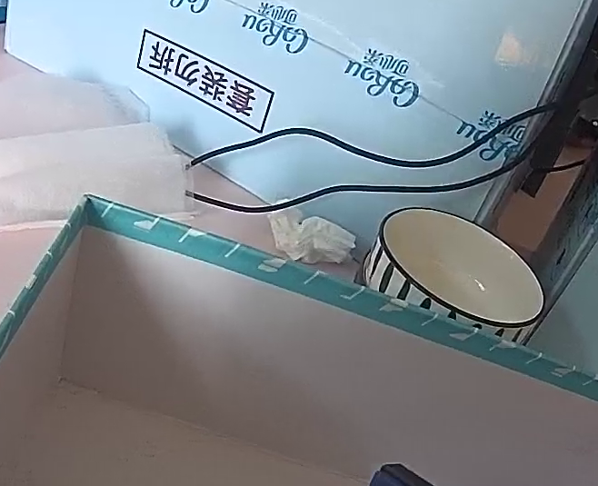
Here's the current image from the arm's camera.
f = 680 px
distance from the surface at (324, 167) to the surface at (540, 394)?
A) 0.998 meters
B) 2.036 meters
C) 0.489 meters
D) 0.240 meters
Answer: D
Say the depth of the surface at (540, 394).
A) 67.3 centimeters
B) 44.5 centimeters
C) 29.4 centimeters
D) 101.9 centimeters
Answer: C
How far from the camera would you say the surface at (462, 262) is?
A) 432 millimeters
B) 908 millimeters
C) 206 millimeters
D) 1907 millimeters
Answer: A
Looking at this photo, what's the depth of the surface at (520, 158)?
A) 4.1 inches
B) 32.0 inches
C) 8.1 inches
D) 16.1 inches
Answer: D
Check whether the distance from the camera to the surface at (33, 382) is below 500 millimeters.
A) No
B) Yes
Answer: B
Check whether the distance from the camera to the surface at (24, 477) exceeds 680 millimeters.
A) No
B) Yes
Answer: A
